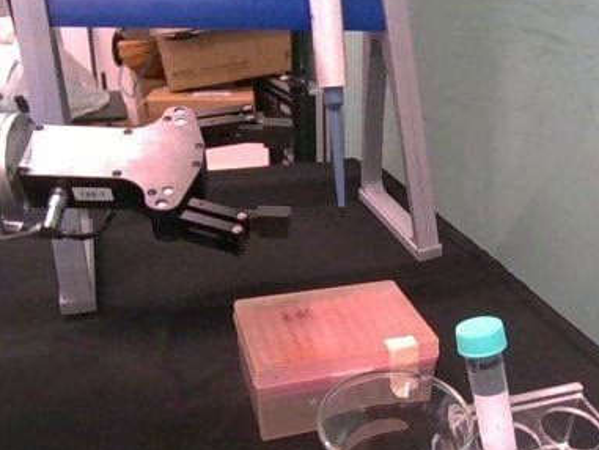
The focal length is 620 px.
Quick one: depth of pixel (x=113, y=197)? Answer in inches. 14.3 inches, roughly.
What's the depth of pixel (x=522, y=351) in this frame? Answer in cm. 45.2 centimeters or so.
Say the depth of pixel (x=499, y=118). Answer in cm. Approximately 101.5 centimeters.
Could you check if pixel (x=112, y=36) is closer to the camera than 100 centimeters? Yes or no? no
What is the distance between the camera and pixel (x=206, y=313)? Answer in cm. Approximately 50.6 centimeters.
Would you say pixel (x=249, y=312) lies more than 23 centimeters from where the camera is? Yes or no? yes
